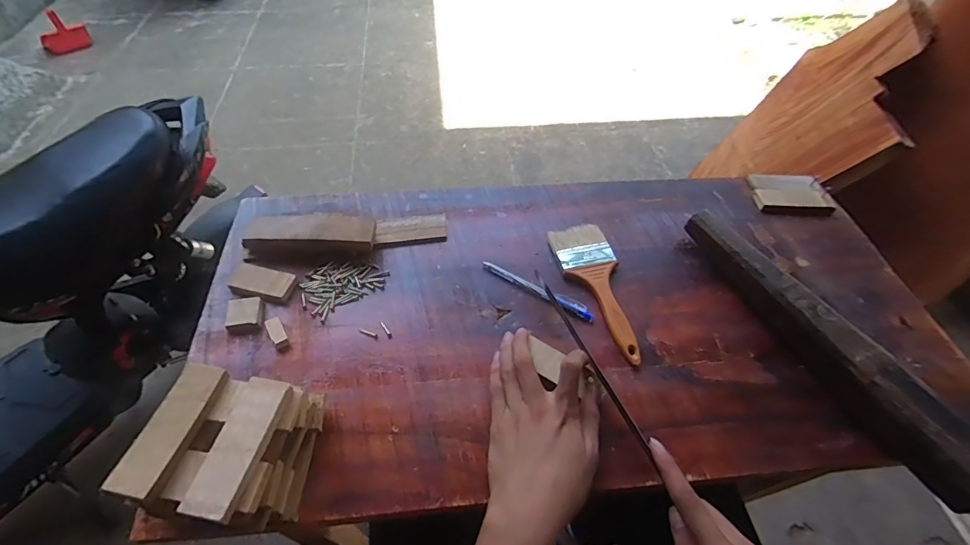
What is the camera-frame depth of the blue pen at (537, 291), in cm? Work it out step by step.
Opposite edges: (482, 265), (593, 317)
Physical size across the line of sight ≈ 13.8 cm
Size in the image = √((593 − 482)² + (317 − 265)²) = 123 px
Focal length ≈ 450 px
Distance from the camera = focal length × physical size ÷ size in the image = 450 × 13.8 ÷ 123 = 50.5 cm
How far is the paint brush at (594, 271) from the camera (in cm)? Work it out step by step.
Opposite edges: (572, 226), (637, 366)
Physical size across the line of sight ≈ 17.5 cm
Size in the image = √((637 − 572)² + (366 − 226)²) = 154 px
Distance from the camera = focal length × physical size ÷ size in the image = 450 × 17.5 ÷ 154 = 51.1 cm
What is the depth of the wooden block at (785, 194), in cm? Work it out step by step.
Opposite edges: (751, 194), (831, 197)
Physical size across the line of sight ≈ 11.2 cm
Size in the image = √((831 − 751)² + (197 − 194)²) = 80 px
Distance from the camera = focal length × physical size ÷ size in the image = 450 × 11.2 ÷ 80 = 63.0 cm
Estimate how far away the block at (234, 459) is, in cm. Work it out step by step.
Opposite edges: (271, 379), (201, 518)
Physical size across the line of sight ≈ 11.4 cm
Size in the image = √((271 − 201)² + (518 − 379)²) = 156 px
Distance from the camera = focal length × physical size ÷ size in the image = 450 × 11.4 ÷ 156 = 32.9 cm
